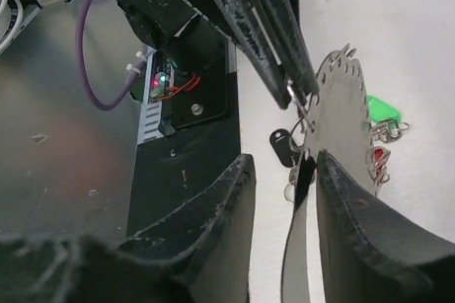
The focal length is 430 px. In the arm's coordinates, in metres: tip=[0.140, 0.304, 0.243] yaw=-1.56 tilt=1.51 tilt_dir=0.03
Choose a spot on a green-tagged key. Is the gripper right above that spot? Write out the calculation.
Green-tagged key: pixel (382, 112)
Going straight down, the gripper lands at: (376, 302)
Offset right in the image ≈ 0.028 m
Offset up in the image ≈ 0.170 m
Image right, in the arm's axes = (cos(yaw), sin(yaw)) = (cos(-1.56), sin(-1.56)) = (0.011, -1.000)
Image up, in the arm's axes = (-sin(yaw), cos(yaw)) = (1.000, 0.011)
Move = offset right × image right + offset up × image up = 0.028 × (0.011, -1.000) + 0.170 × (1.000, 0.011) = (0.170, -0.026) m
New position = tip + move = (0.140, 0.304) + (0.170, -0.026) = (0.310, 0.278) m
Length of the move = √(0.170² + (-0.026)²) = 0.172 m
Lined up (within 0.02 m)? 0.172 ≥ 0.02, so no
